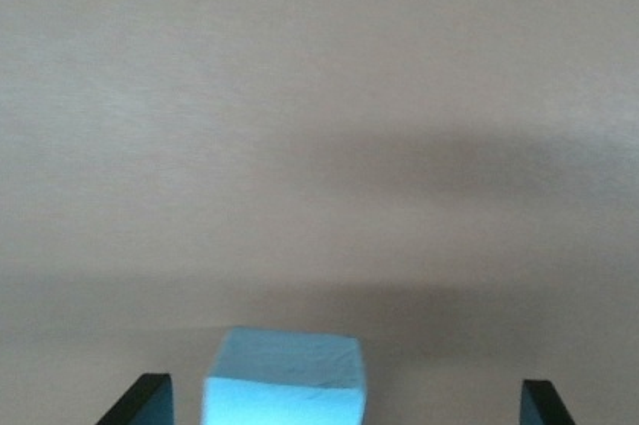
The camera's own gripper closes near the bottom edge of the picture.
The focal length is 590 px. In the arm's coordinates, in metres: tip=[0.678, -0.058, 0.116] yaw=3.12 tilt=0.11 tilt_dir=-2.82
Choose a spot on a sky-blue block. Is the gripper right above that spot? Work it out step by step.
Sky-blue block: at (282, 390)
Spot straight below the gripper: (338, 313)
Gap right in the image ≈ -0.022 m
Gap up in the image ≈ -0.013 m
Image right, in the arm's axes = (cos(yaw), sin(yaw)) = (cos(3.12), sin(3.12)) = (-1.000, 0.022)
Image up, in the arm's axes = (-sin(yaw), cos(yaw)) = (-0.022, -1.000)
Move = gap right * image right + gap up * image up = -0.022 * (-1.000, 0.022) + (-0.013) * (-0.022, -1.000) = (0.022, 0.013) m
New position = tip + move = (0.678, -0.058) + (0.022, 0.013) = (0.700, -0.045) m
Length of the move = sqrt(0.022^2 + 0.013^2) = 0.026 m
Lined up (within 0.02 m)? 0.026 >= 0.02, so no
